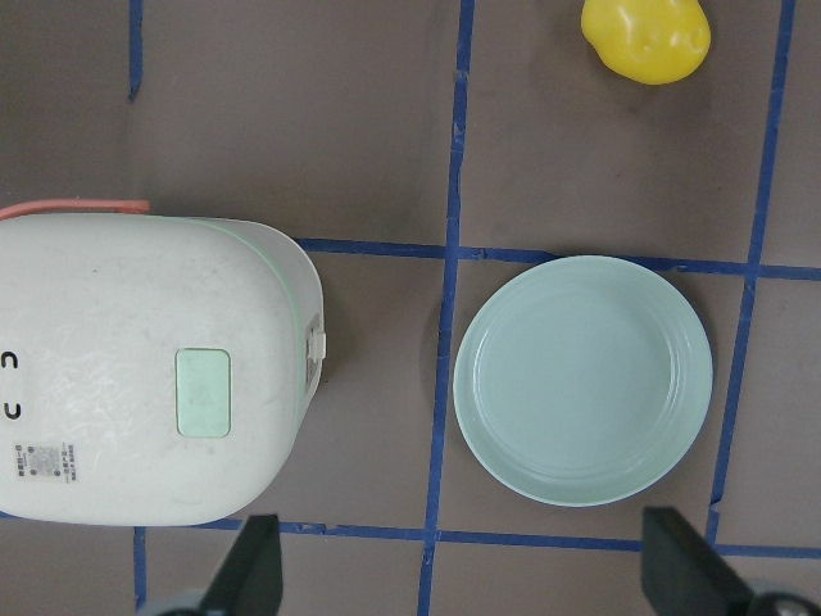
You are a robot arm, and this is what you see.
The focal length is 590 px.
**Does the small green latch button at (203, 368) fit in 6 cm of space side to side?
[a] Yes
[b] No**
[a] Yes

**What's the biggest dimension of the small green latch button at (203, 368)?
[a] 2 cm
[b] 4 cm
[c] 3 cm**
[b] 4 cm

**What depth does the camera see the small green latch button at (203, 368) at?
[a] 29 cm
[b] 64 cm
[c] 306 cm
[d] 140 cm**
[a] 29 cm

